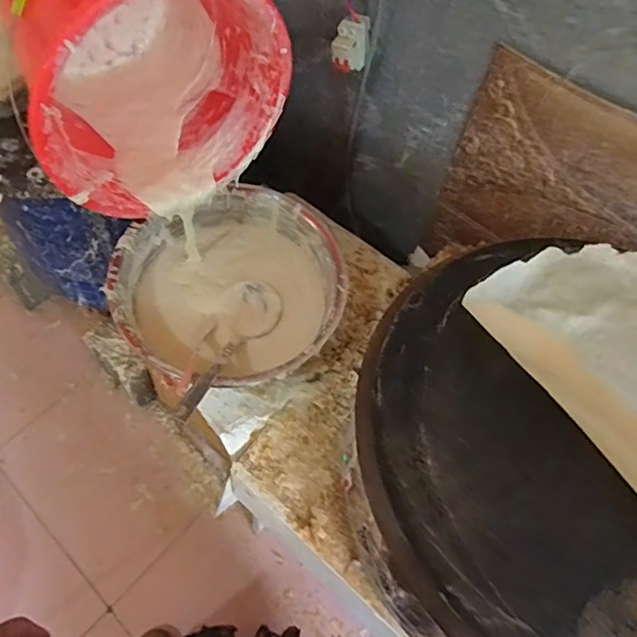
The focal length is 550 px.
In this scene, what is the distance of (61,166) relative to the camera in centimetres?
70.2

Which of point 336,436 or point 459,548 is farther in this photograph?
point 336,436

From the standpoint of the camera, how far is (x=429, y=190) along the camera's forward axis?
1132mm

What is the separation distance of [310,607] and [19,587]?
682 mm

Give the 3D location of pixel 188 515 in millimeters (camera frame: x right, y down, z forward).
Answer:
(-331, 497, 1383)

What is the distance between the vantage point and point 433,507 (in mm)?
590

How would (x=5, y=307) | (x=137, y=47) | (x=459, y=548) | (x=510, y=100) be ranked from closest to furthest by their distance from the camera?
(x=459, y=548) < (x=510, y=100) < (x=137, y=47) < (x=5, y=307)

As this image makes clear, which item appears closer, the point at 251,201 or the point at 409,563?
the point at 409,563

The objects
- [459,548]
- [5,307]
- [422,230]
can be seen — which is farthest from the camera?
[5,307]

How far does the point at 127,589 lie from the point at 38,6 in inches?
47.98

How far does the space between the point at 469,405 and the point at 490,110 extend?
0.499 metres

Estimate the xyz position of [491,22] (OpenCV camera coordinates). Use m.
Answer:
(0.251, -0.433, 0.808)

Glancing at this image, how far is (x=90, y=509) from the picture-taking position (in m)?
1.371

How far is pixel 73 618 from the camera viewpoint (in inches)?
48.86

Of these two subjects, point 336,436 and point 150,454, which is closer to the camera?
point 336,436

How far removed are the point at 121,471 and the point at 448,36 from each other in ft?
4.081

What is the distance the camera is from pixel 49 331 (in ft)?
5.263

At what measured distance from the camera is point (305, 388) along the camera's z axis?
0.937 metres

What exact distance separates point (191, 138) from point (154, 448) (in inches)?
33.98

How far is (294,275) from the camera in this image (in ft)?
3.311

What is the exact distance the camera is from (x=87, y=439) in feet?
4.758

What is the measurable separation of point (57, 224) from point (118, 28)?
390 millimetres

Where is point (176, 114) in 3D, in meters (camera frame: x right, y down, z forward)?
(-0.246, -0.352, 0.918)
